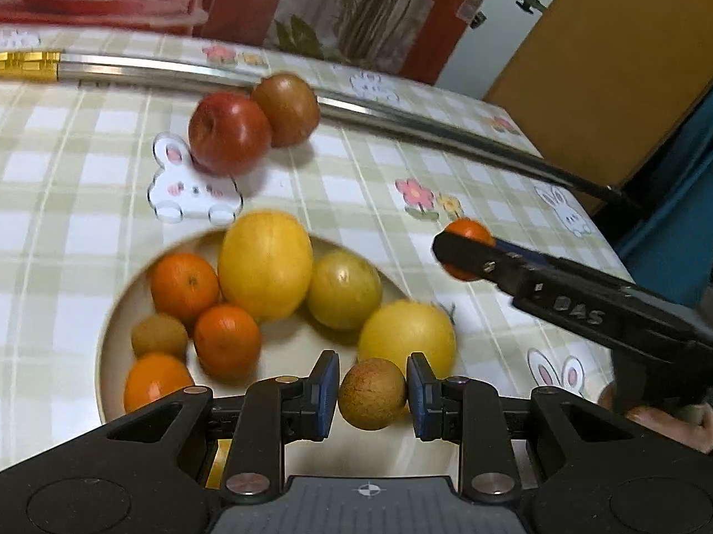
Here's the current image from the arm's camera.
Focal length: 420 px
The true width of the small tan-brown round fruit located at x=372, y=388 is 2.2 centimetres.
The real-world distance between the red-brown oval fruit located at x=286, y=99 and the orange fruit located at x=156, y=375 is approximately 23.2 centimetres.
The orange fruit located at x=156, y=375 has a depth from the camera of 15.7 centimetres.
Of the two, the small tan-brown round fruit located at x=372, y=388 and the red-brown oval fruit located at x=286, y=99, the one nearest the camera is the small tan-brown round fruit.
